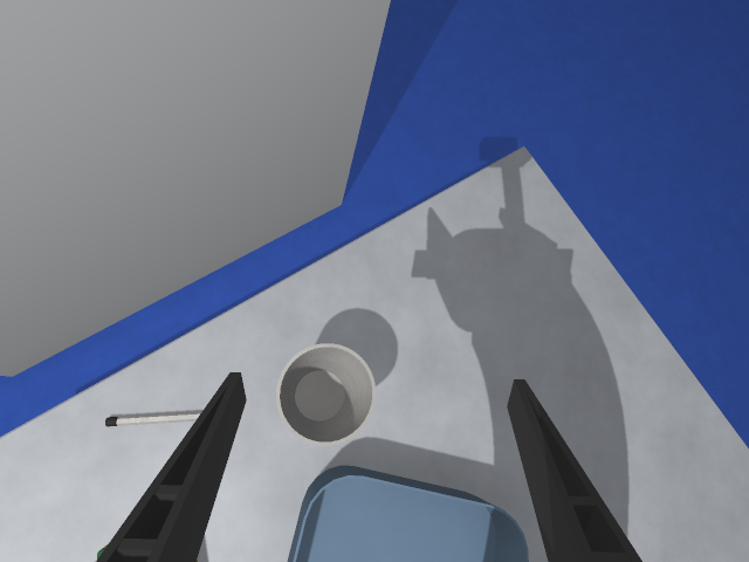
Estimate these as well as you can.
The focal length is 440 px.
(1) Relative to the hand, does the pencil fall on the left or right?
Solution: left
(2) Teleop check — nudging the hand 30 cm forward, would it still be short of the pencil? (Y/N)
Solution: N
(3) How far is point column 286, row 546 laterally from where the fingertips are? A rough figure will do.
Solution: left: 9 cm
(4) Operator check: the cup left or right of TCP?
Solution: left
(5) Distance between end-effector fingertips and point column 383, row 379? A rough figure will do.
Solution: 38 cm
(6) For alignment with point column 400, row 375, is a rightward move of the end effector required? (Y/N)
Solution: Y
